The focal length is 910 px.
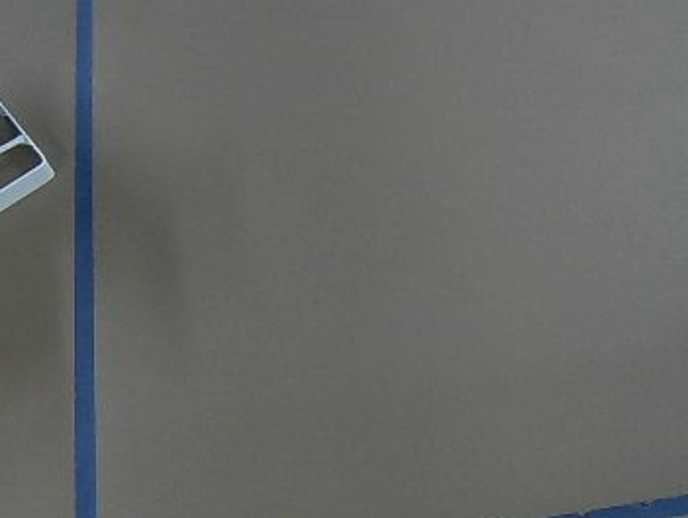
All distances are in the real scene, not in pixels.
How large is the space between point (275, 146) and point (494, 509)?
0.241m

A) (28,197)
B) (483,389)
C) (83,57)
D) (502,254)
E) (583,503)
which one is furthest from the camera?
(83,57)

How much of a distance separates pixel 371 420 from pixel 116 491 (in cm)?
12.7

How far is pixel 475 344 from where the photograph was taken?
0.468m

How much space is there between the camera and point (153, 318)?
0.488 m

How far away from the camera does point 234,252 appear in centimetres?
50.4

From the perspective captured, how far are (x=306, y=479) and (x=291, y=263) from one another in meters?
0.120

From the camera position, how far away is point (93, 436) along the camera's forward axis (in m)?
0.459

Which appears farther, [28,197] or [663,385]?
[28,197]

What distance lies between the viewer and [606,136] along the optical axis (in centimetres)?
52.5

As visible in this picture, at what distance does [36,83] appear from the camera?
56.7cm

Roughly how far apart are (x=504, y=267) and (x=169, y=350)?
181mm

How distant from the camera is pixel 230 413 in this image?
1.508ft

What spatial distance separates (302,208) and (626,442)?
0.215m

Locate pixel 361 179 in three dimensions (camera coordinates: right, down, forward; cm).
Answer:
(1.0, -4.5, 52.1)

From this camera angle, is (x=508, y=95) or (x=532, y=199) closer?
(x=532, y=199)

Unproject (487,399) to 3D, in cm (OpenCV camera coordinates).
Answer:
(7.2, 7.1, 45.3)

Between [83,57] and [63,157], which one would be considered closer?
[63,157]

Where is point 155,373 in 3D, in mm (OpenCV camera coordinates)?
(-95, 59, 473)

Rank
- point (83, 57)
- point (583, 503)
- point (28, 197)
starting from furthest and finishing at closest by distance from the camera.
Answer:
1. point (83, 57)
2. point (28, 197)
3. point (583, 503)

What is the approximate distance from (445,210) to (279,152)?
10.2 centimetres

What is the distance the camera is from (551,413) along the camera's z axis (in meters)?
0.447

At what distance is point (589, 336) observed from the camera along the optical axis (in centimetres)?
46.6
